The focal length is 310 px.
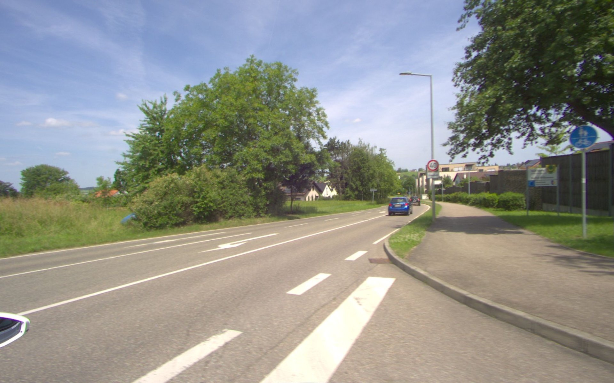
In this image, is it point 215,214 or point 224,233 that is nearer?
point 224,233

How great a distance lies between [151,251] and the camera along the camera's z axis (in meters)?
9.20

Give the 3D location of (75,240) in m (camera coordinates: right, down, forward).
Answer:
(-8.38, 1.49, 11.35)

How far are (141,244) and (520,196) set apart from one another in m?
24.0

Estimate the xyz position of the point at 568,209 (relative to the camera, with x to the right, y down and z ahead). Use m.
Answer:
(16.08, 0.70, 19.33)

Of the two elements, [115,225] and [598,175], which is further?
[598,175]

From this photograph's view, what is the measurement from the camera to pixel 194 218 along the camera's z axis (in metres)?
16.9

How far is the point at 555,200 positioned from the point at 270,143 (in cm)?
1921

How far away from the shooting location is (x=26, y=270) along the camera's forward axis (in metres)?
6.74

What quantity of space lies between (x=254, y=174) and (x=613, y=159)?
763 inches

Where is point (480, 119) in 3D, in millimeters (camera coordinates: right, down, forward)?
(5395, -2348, 9805)

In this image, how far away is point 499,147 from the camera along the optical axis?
425 inches

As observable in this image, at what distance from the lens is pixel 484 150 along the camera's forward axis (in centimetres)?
1240

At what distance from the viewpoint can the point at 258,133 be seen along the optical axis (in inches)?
947

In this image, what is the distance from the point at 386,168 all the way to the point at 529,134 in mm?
58552

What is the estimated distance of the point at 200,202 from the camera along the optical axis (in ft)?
54.2

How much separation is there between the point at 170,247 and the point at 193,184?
7.49 meters

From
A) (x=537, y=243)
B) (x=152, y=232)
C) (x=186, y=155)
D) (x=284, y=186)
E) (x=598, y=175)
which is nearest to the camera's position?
(x=537, y=243)

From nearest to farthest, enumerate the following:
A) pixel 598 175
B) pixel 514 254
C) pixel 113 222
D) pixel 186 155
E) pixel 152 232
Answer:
pixel 514 254 < pixel 152 232 < pixel 113 222 < pixel 598 175 < pixel 186 155

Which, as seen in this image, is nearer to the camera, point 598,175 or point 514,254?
point 514,254

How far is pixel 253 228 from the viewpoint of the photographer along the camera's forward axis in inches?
660

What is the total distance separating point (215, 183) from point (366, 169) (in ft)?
168

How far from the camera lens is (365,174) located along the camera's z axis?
6648 cm
